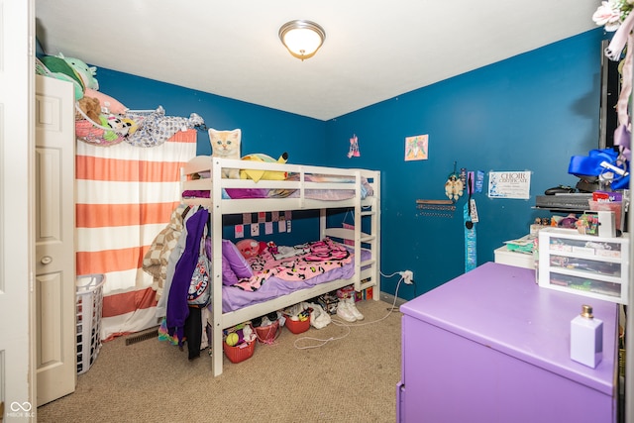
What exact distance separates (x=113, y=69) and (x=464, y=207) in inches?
137

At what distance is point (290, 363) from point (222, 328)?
59 cm

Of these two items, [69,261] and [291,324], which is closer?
[69,261]

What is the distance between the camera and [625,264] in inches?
39.5

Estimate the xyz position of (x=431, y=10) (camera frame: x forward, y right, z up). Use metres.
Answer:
(1.65, 0.71, 1.25)

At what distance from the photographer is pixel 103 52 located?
2.13 metres

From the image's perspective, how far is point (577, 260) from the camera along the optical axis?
3.74 ft

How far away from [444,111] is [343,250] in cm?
183

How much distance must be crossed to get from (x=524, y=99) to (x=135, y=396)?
3.60m

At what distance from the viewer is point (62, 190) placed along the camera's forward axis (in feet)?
5.54

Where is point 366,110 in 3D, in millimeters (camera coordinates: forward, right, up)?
(3420, 629, 1297)

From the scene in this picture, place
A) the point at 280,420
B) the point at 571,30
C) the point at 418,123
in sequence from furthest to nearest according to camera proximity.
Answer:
the point at 418,123, the point at 571,30, the point at 280,420

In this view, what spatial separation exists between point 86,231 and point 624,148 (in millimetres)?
3285

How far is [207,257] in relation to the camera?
2.09m

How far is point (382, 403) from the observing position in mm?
1681

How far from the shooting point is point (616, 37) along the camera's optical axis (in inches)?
27.8

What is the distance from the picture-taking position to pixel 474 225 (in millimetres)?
2484

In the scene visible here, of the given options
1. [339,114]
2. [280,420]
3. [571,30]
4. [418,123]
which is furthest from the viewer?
[339,114]

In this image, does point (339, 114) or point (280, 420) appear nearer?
point (280, 420)

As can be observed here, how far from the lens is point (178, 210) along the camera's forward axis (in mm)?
2479

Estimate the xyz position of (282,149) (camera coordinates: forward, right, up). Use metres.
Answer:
(3.60, -0.46, 0.84)

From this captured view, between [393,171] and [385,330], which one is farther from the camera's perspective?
[393,171]

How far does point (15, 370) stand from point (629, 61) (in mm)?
2312
